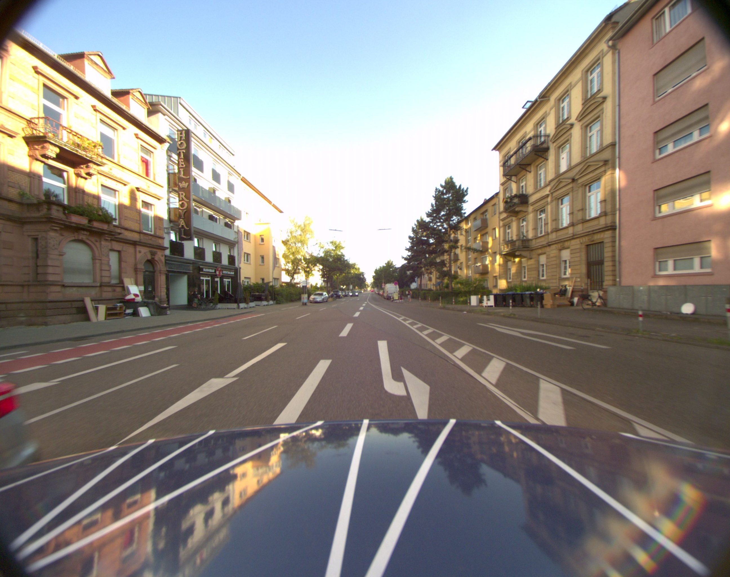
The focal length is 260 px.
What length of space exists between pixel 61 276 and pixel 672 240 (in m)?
28.9

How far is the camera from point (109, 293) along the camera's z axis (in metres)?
14.3

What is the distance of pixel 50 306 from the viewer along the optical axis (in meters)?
11.6

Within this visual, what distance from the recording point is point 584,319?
1293 centimetres

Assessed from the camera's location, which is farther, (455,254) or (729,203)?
(455,254)

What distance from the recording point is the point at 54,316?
11.7 m

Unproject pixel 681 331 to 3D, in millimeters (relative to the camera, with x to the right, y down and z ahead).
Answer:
(11066, 1418, 8998)

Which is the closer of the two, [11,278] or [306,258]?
[11,278]

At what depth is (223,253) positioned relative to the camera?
2737 cm

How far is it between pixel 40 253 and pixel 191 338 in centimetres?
886

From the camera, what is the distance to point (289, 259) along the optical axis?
40097mm

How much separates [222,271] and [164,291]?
24.9 feet

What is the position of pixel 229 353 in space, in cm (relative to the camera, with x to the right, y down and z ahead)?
(-383, 174, 716)

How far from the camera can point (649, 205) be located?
12972mm

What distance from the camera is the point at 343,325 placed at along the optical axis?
11.8m

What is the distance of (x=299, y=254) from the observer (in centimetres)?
4445

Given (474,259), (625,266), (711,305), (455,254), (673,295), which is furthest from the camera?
(455,254)

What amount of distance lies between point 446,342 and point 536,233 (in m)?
19.6

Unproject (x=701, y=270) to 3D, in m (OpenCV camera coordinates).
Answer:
(14.58, -0.89, 11.16)

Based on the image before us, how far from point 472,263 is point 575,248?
18.6 meters

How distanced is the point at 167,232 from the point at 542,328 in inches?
1000

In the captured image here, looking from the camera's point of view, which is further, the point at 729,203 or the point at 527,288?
the point at 527,288

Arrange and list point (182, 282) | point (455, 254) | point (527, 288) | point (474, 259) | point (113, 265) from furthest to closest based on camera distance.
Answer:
point (455, 254) → point (474, 259) → point (182, 282) → point (527, 288) → point (113, 265)
